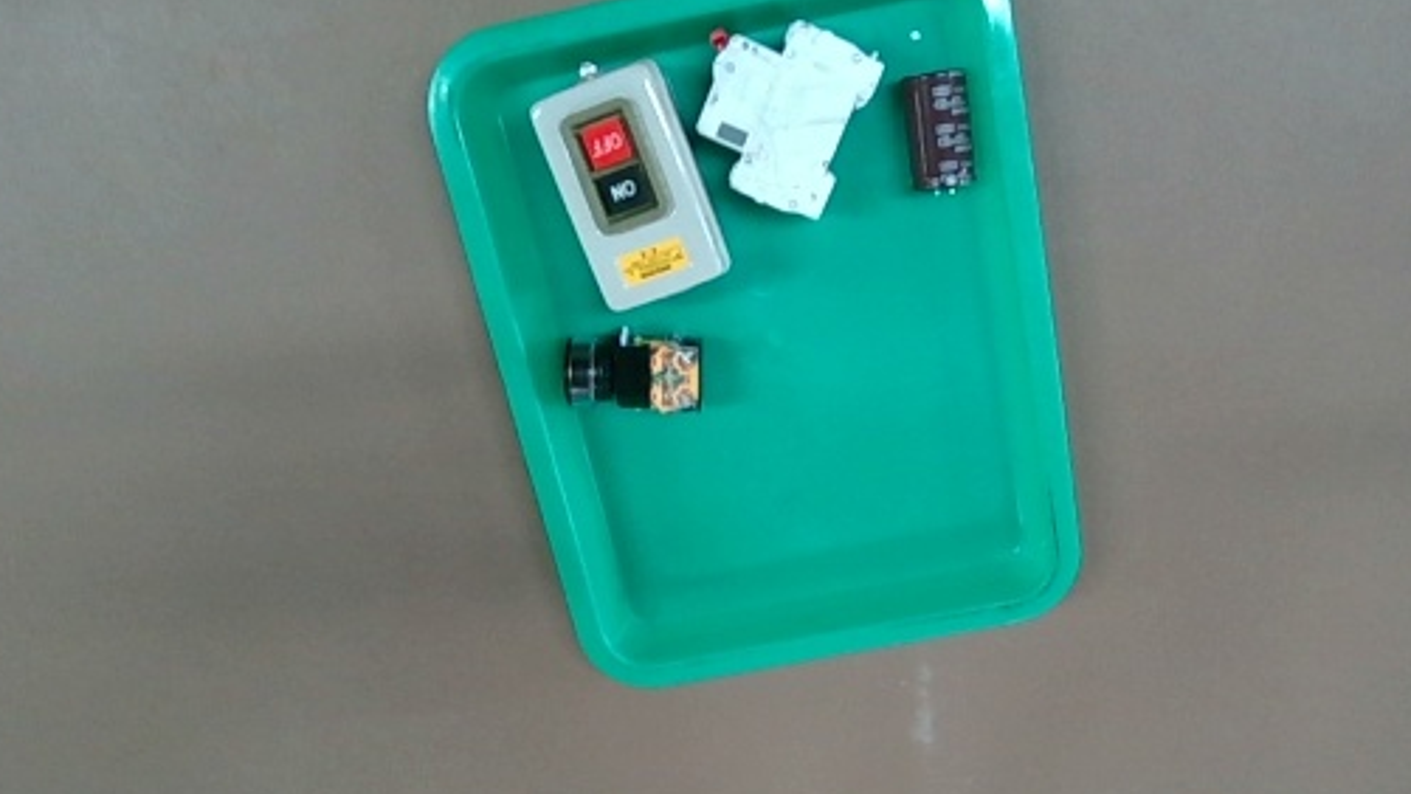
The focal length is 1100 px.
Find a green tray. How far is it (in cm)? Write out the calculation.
Pixel: (866, 488)
Edge pixels: (500, 370), (1042, 262)
Span in the image = sqrt((1042 - 500)^2 + (370 - 262)^2) = 553 px
Real span: about 25.9 cm
Distance from the camera = focal length * real span / span in the image = 1100 * 25.9 / 553 = 51.5 cm
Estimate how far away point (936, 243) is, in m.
0.53
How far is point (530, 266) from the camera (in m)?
0.51
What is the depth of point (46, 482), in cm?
56.9
